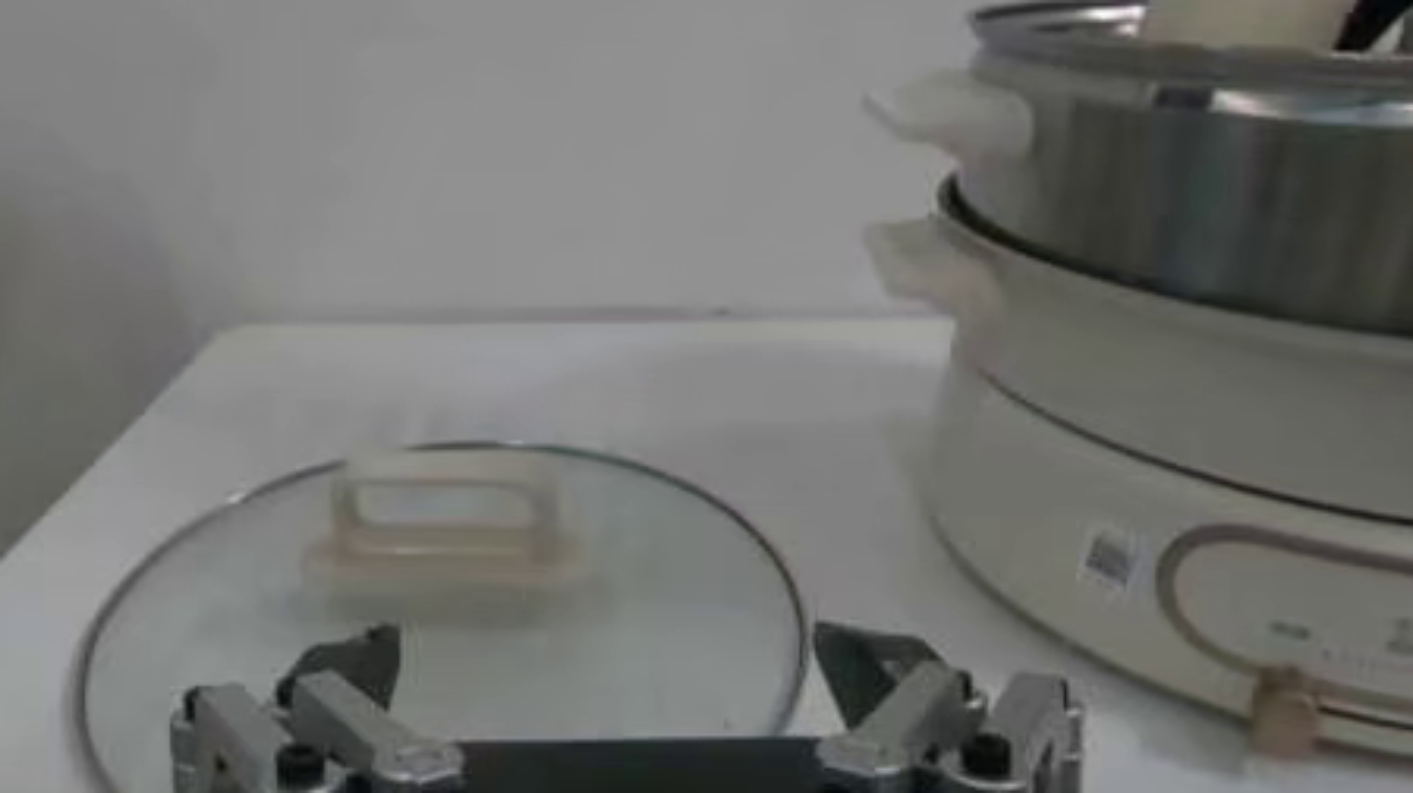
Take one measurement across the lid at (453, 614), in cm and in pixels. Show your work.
Actual span: about 28.6 cm
Opposite edges: (77, 681), (778, 558)
Span in pixels = sqrt((778 - 77)^2 + (681 - 558)^2) = 712 px
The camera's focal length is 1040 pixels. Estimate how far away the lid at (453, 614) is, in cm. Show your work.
Distance = focal length * actual span / span in pixels = 1040 * 28.6 / 712 = 41.8 cm
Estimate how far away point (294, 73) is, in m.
0.683
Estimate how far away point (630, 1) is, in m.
0.653
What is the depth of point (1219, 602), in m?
0.330
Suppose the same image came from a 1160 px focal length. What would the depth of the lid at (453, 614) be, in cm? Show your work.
Distance = focal length * actual span / span in pixels = 1160 * 28.6 / 712 = 46.6 cm
